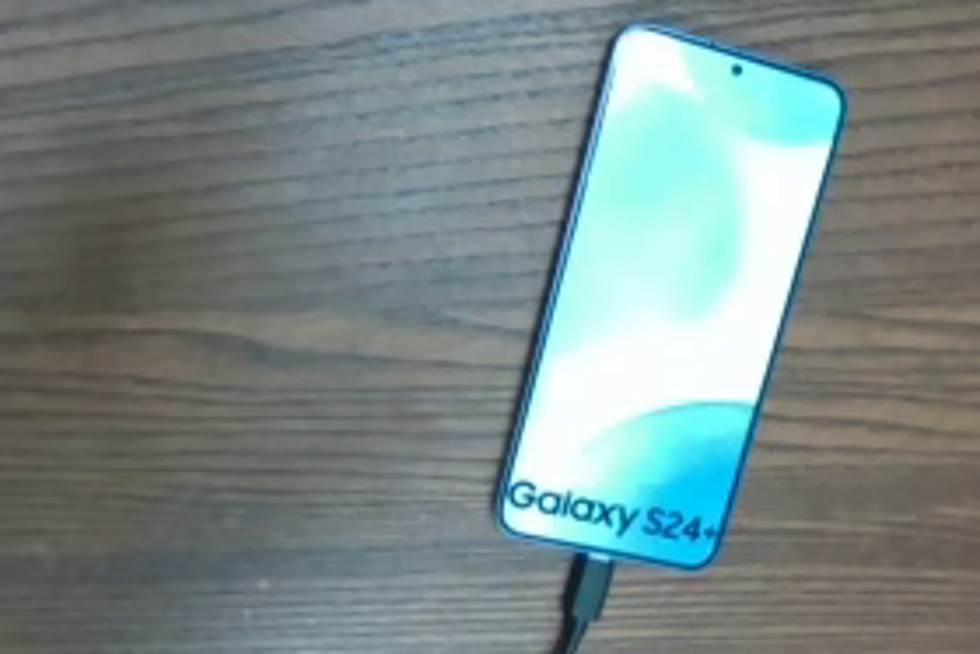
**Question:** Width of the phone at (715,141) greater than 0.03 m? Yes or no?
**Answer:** yes

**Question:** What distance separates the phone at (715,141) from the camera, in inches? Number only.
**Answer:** 13.4

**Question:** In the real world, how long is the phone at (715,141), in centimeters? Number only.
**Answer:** 15.8

